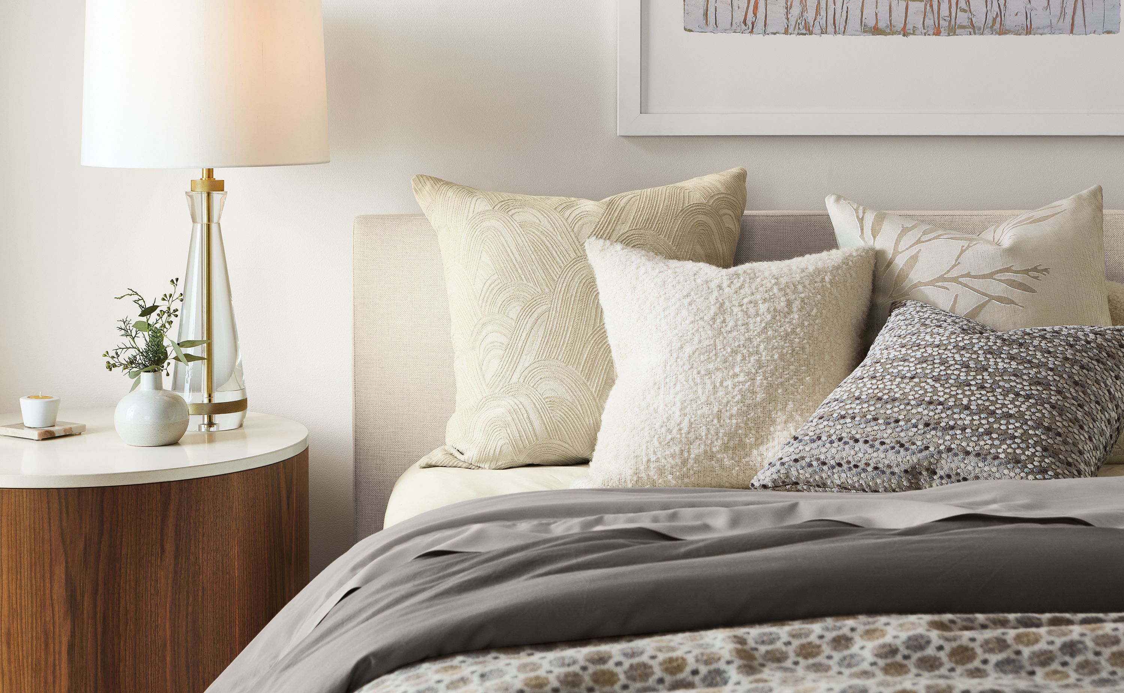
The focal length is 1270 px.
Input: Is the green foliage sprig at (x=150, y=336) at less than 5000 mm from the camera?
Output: Yes.
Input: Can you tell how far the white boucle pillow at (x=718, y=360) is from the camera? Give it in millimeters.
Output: 1866 mm.
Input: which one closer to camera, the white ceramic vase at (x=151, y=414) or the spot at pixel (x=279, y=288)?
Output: The white ceramic vase at (x=151, y=414).
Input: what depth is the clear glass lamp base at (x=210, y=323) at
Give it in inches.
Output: 86 in.
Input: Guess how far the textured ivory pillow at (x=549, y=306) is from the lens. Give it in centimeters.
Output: 211 cm.
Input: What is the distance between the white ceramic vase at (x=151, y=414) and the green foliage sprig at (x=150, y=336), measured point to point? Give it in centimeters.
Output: 16 cm.
